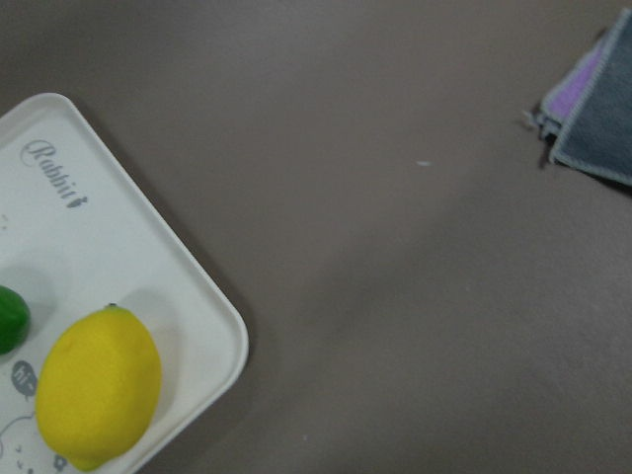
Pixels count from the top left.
How far are the spot at [536, 272] and the spot at [181, 282] from each other, in inches? Answer in JSON. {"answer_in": 9}
Checking: how far is the spot at [536, 272] from my camera right now, in inches? Answer in JSON. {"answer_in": 11}
What distance is there between the spot at [560, 329] and the spot at [262, 197], in inches? Answer in JSON. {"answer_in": 8}
Camera-to-spot at [560, 329] range, in inches? Answer in JSON. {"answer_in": 11}
Depth to the spot at [181, 282], please. [inches] Answer in JSON. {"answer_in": 13}
What's the range from the camera to the spot at [262, 197], in inches? Answer in JSON. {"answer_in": 13}
What's the distance from my viewpoint to the spot at [301, 230], in inches? Answer in JSON. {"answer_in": 13}
